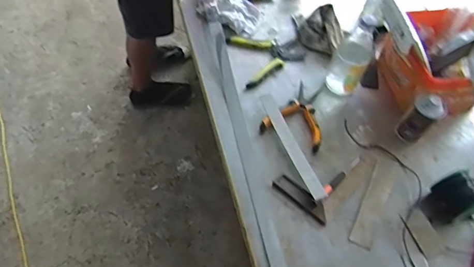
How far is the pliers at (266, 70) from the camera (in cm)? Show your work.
Edges: (246, 82), (304, 57)
True span parallel to the image plane ≈ 13.1 cm
Span in the image = √((304 − 246)² + (82 − 57)²) = 63 px
Focal length ≈ 400 px
Depth = focal length × true span ÷ span in the image = 400 × 13.1 ÷ 63 = 83.2 cm
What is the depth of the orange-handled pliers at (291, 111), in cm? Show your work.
Edges: (260, 133), (324, 84)
True span parallel to the image plane ≈ 15.4 cm
Span in the image = √((324 − 260)² + (133 − 84)²) = 81 px
Depth = focal length × true span ÷ span in the image = 400 × 15.4 ÷ 81 = 76.0 cm
